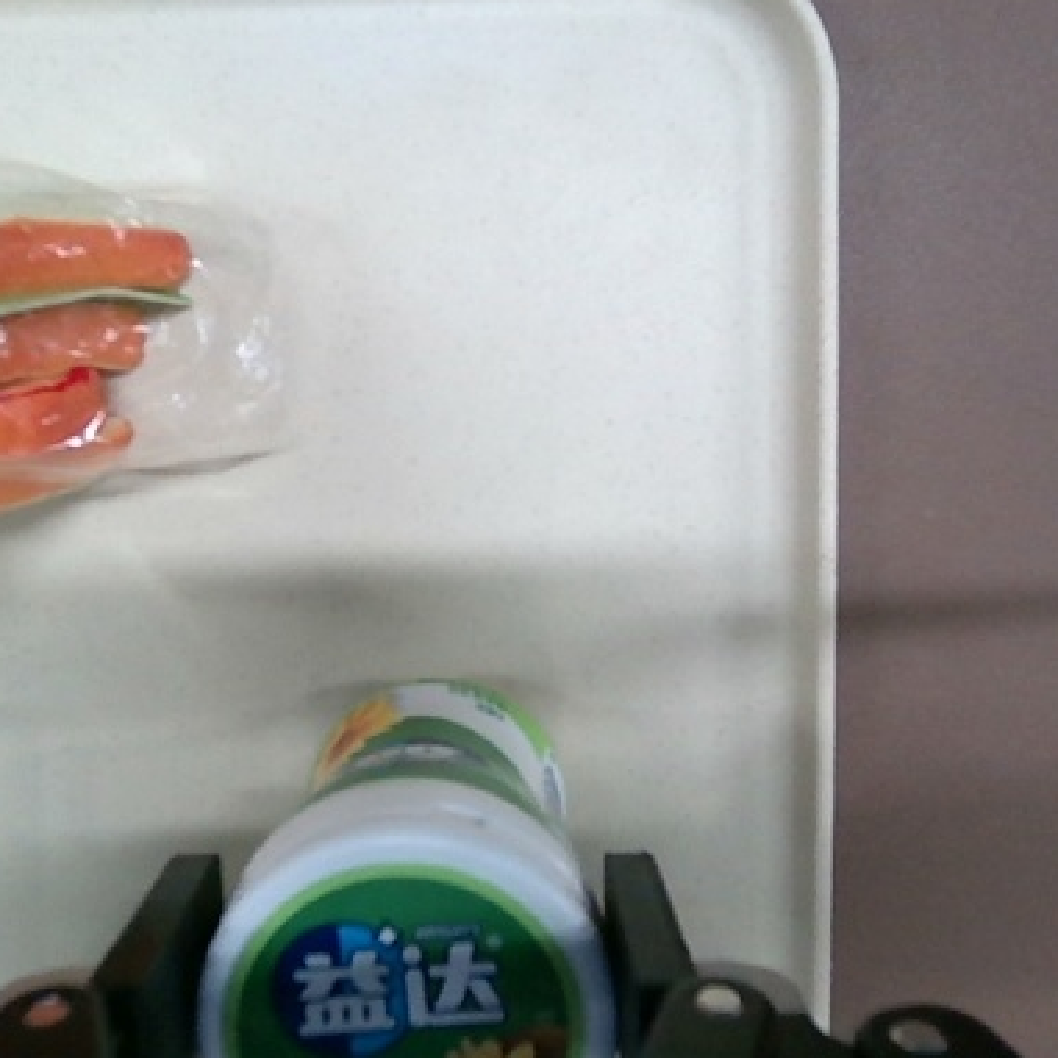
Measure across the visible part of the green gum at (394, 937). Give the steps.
Actual size: about 4.8 cm
Endpoints: (215, 937), (598, 937)
Apparent size = 598 - 215 = 383 px
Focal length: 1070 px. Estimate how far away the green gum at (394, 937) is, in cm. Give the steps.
Distance from the camera = focal length * actual size / apparent size = 1070 * 4.8 / 383 = 13.4 cm
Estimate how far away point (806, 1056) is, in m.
0.104
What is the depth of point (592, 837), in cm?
22.6
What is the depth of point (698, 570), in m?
0.219
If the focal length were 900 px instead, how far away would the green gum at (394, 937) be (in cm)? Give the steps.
Distance from the camera = focal length * actual size / apparent size = 900 * 4.8 / 383 = 11.3 cm
